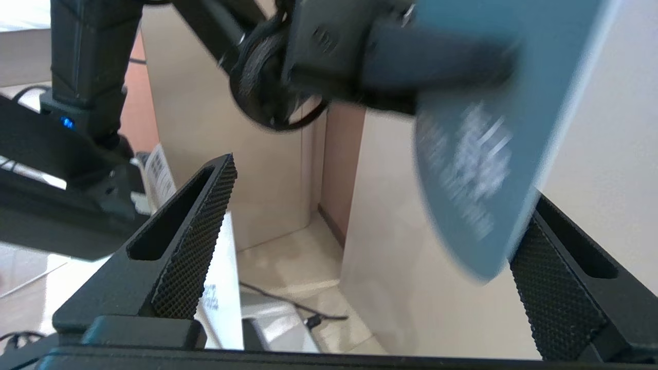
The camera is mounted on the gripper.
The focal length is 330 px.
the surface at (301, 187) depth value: 113.2 cm
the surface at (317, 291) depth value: 105.2 cm
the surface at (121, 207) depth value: 24.5 cm
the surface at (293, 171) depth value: 107.0 cm
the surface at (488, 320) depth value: 56.5 cm
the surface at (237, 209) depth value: 103.4 cm
